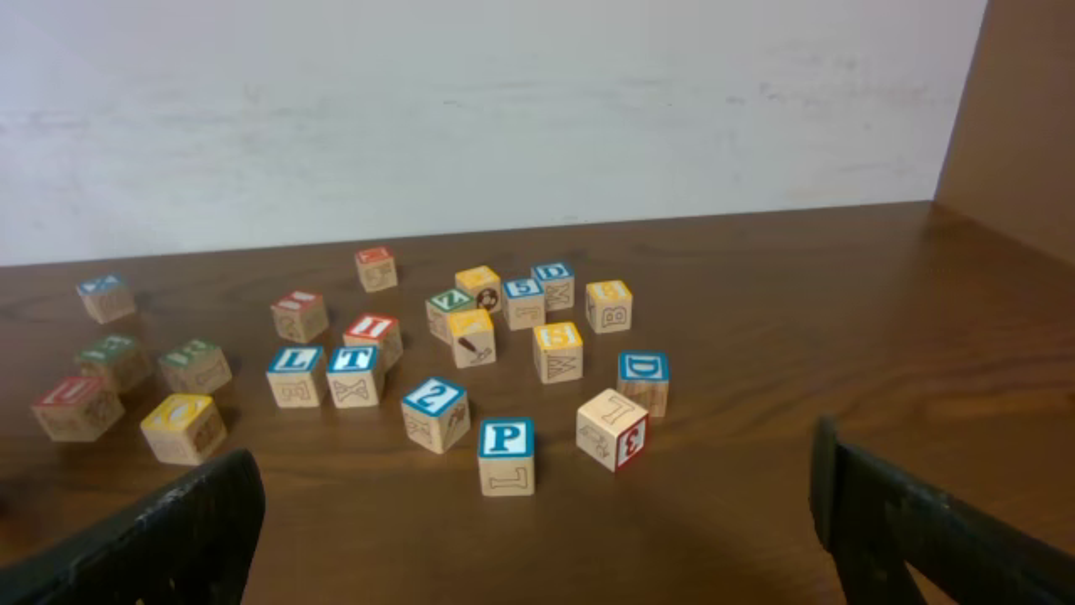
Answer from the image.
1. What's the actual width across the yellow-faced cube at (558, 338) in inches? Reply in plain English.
The width of the yellow-faced cube at (558, 338) is 1.3 inches.
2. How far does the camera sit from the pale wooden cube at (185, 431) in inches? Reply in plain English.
In camera coordinates, the pale wooden cube at (185, 431) has a depth of 12.3 inches.
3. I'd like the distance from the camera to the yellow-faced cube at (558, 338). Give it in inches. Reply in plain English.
The depth of the yellow-faced cube at (558, 338) is 15.0 inches.
